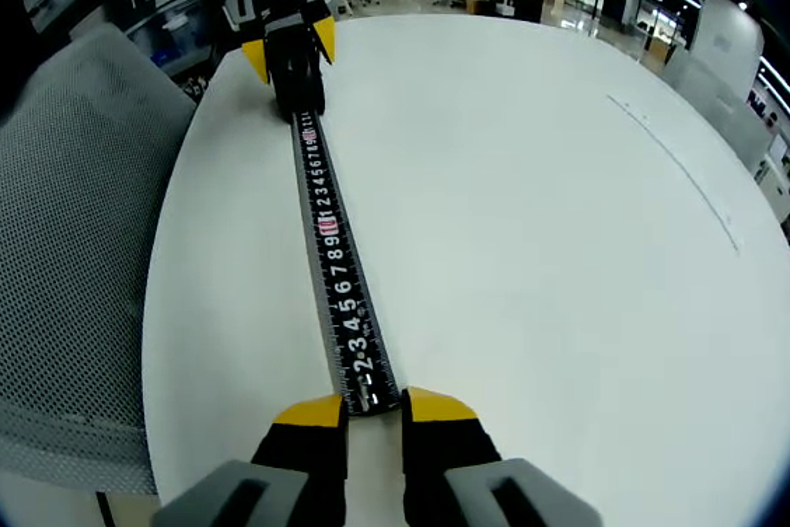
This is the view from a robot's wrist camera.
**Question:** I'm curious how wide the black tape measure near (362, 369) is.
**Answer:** 26 mm

